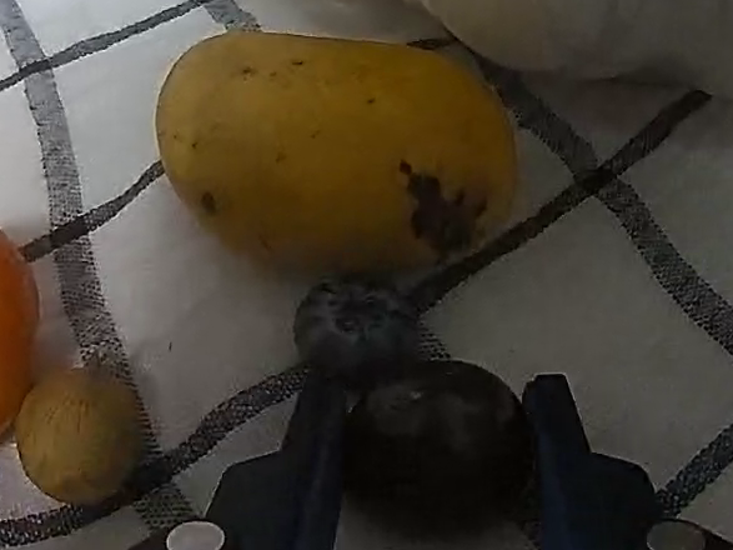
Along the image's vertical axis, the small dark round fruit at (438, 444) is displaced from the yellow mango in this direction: down.
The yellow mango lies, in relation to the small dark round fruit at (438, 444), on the left side of it in the image.
